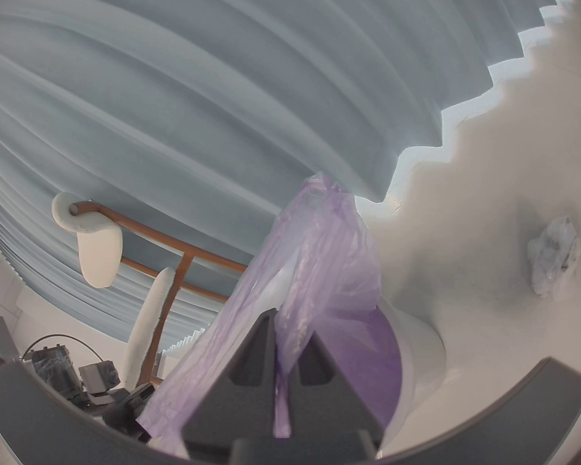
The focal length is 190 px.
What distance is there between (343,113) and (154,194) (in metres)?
0.525

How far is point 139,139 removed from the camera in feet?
1.073

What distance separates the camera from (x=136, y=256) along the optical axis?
0.620 metres

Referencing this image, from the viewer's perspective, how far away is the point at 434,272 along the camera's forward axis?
0.323 meters

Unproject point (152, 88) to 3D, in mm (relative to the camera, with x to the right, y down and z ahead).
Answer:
(-311, -318, 296)

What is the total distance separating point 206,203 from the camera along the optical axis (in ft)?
1.683

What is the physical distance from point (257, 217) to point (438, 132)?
0.550m

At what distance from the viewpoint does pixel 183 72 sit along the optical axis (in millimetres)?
295

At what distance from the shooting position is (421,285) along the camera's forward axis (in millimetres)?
338

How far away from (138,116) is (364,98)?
19.97 inches

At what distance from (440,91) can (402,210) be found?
0.295 m

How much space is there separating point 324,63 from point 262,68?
0.125m

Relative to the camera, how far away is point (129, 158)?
1.291 feet

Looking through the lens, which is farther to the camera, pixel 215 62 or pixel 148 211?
pixel 148 211

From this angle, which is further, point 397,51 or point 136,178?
point 136,178

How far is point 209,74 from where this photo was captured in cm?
28.2

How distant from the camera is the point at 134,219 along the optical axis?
0.430 m

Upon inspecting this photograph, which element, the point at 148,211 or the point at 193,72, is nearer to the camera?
the point at 193,72

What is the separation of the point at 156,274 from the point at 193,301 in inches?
10.86

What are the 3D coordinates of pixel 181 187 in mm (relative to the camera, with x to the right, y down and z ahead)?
(-302, -119, 474)

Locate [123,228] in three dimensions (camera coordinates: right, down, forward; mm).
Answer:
(-455, 0, 419)
